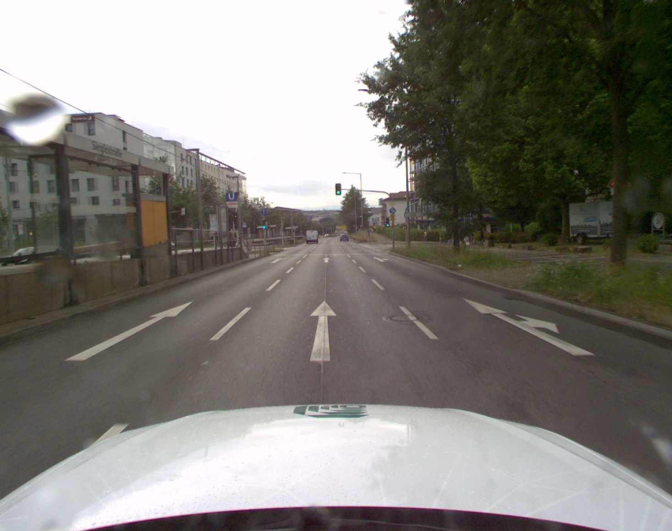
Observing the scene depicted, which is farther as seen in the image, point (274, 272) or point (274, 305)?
point (274, 272)

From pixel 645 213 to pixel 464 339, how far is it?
30754 millimetres

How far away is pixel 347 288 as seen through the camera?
41.4 feet

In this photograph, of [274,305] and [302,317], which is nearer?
[302,317]

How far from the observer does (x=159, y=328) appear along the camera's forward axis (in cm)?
741

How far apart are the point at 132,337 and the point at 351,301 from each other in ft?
16.0

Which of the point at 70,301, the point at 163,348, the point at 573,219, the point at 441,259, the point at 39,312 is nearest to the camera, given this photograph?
the point at 163,348

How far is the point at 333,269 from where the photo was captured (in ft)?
62.7

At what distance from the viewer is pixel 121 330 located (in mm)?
7248

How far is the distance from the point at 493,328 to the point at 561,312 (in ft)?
6.86

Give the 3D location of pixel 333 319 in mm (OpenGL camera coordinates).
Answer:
(-65, -929, -7947)

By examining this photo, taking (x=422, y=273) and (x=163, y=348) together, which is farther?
(x=422, y=273)

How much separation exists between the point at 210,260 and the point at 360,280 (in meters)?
8.41

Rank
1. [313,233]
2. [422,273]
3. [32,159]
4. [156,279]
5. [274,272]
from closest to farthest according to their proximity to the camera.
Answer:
[32,159], [156,279], [422,273], [274,272], [313,233]

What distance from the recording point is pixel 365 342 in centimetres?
634

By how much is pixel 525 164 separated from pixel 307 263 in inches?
508

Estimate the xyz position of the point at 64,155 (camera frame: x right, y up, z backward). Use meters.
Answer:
(-5.61, 2.24, -8.89)

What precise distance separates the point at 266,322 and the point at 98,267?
5.09m

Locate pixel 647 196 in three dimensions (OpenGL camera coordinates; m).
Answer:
(22.31, 4.97, -32.41)

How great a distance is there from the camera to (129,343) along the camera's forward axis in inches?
252

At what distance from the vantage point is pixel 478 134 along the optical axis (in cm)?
2008

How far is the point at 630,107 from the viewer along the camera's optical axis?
957cm

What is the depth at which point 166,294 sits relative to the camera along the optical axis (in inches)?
454
